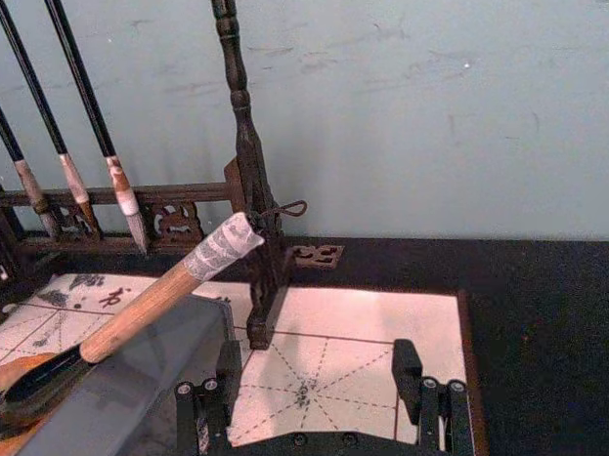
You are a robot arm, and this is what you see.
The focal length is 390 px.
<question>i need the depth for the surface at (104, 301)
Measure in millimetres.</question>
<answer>345 millimetres</answer>
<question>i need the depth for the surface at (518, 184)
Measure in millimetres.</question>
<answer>335 millimetres</answer>
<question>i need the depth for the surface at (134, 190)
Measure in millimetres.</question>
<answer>284 millimetres</answer>
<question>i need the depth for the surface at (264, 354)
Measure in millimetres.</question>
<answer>267 millimetres</answer>
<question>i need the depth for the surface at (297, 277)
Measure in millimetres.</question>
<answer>342 millimetres</answer>
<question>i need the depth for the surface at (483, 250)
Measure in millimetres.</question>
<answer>342 millimetres</answer>
